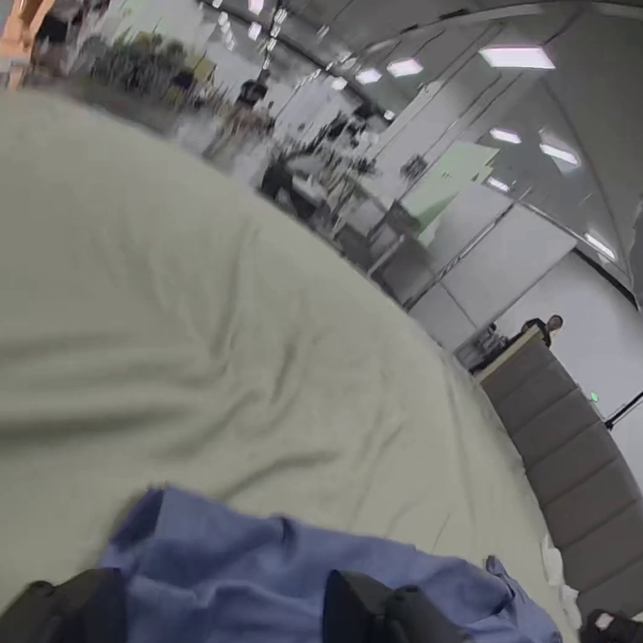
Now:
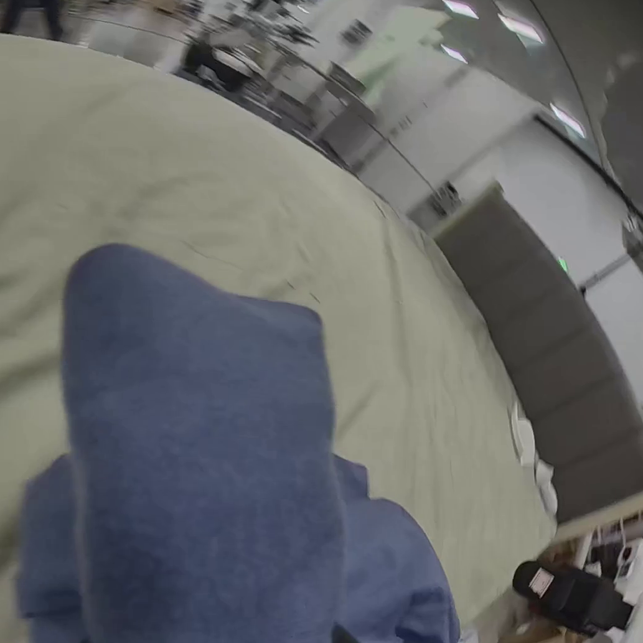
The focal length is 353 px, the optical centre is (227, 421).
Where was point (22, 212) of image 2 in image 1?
[248, 343]
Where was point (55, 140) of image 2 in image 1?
[244, 279]
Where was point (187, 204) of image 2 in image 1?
[336, 357]
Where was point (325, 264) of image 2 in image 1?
[415, 413]
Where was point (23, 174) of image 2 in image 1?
[236, 307]
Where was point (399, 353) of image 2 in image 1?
[463, 486]
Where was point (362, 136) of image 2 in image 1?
[416, 274]
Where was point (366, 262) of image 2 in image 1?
[438, 410]
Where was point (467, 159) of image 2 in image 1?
[510, 300]
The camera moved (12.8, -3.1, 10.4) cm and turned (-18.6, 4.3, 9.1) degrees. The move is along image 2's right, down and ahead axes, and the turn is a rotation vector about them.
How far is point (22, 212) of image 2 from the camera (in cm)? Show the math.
In image 1: (248, 343)
Lens distortion: too large to triangulate
Estimated depth ≈ 20.5 cm
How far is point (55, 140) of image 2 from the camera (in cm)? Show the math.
In image 1: (244, 279)
Lens distortion: too large to triangulate
Estimated depth ≈ 26.0 cm
